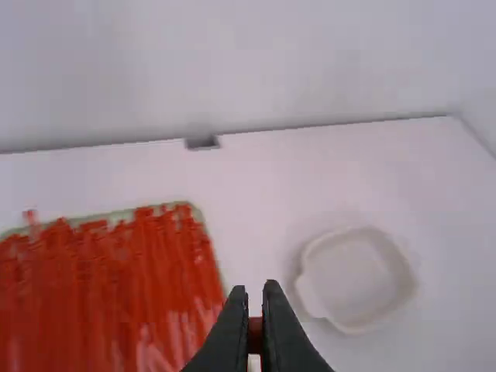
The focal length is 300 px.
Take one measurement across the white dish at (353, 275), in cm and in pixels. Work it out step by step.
Actual size ≈ 14.5 cm
Edge pixels: (321, 235), (377, 319)
Size in pixels = sqrt((377 - 321)^2 + (319 - 235)^2) = 101 px
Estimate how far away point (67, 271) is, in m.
0.359
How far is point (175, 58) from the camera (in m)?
0.433
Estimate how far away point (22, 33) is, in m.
0.337
